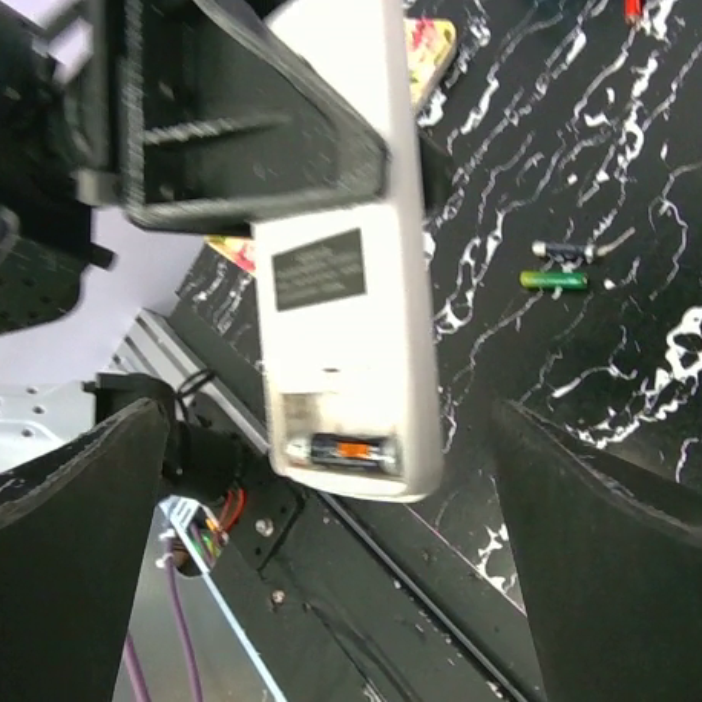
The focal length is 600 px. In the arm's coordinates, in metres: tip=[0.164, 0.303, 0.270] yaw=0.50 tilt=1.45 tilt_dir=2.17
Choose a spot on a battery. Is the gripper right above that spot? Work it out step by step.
Battery: at (324, 449)
Where the gripper would land: (348, 427)
Gap right in the image ~ -0.010 m
Gap up in the image ~ -0.002 m
Image right, in the arm's axes = (cos(yaw), sin(yaw)) = (cos(0.50), sin(0.50)) = (0.878, 0.479)
Image up, in the arm's axes = (-sin(yaw), cos(yaw)) = (-0.479, 0.878)
Move = gap right * image right + gap up * image up = -0.010 * (0.878, 0.479) + (-0.002) * (-0.479, 0.878) = (-0.008, -0.007) m
New position = tip + move = (0.164, 0.303) + (-0.008, -0.007) = (0.156, 0.296) m
Length of the move = sqrt((-0.008)**2 + (-0.007)**2) = 0.011 m
Lined up (within 0.02 m)? 0.011 < 0.02, so yes
